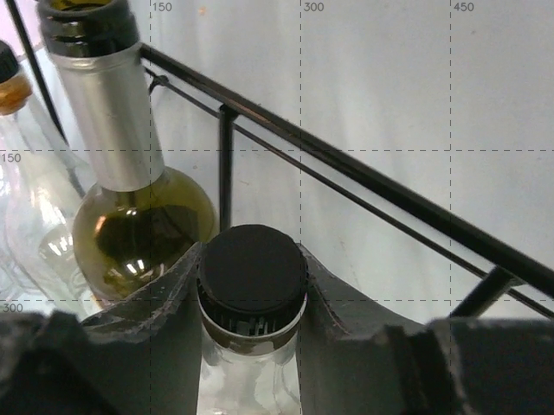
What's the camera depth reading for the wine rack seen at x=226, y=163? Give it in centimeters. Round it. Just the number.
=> 13
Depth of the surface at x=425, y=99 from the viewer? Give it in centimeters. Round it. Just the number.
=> 29
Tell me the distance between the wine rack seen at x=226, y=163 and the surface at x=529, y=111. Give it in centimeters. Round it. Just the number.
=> 24
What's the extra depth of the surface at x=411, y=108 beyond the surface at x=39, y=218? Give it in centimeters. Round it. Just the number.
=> 7
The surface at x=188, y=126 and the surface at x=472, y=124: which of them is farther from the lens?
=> surface at x=188, y=126
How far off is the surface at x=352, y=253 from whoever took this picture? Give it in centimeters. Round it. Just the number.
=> 30
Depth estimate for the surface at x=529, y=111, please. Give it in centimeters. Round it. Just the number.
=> 26
